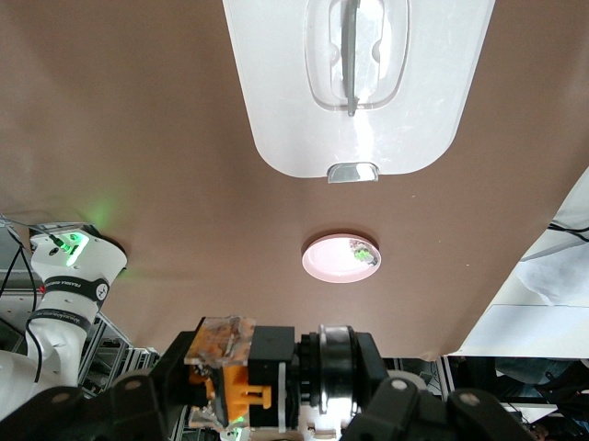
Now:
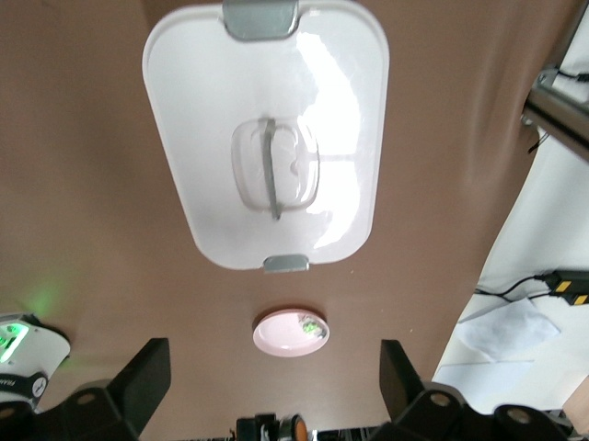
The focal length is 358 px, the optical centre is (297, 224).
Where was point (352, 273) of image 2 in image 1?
[414, 198]
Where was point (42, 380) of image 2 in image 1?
[104, 286]
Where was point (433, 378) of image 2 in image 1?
[482, 317]
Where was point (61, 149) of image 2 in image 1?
[111, 41]
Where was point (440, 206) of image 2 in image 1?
[529, 121]
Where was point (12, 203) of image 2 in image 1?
[66, 105]
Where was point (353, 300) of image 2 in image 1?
[410, 228]
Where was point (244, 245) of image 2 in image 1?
[308, 149]
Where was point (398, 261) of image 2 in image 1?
[467, 187]
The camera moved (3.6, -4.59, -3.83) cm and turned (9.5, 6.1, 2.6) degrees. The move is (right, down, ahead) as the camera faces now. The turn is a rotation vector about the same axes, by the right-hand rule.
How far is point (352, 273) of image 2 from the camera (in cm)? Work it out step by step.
Match in image 1: (414, 198)
Lens distortion: small
Corrected for the turn = (414, 198) rotated by (-9.5, -6.1, -2.6) degrees = (373, 253)
Disparity in x = 373 − 352 = 21 px
Pixels from centre = 373 − 297 = 76 px
Depth = (focal length × move right − pixels from centre × move ahead) ÷ disparity = (358 × 3.6 − 76 × (-3.83)) ÷ 21 = (1288.8 − (-291.08)) ÷ 21 = 1579.88 ÷ 21 = 75.2 cm
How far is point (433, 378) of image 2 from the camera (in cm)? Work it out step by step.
Match in image 1: (482, 317)
Lens distortion: small
Corrected for the turn = (482, 317) rotated by (-9.5, -6.1, -2.6) degrees = (450, 369)
Disparity in x = 450 − 433 = 17 px
Pixels from centre = 450 − 297 = 153 px
Depth = (focal length × move right − pixels from centre × move ahead) ÷ disparity = (358 × 3.6 − 153 × (-3.83)) ÷ 17 = (1288.8 − (-585.99)) ÷ 17 = 1874.79 ÷ 17 = 110.3 cm
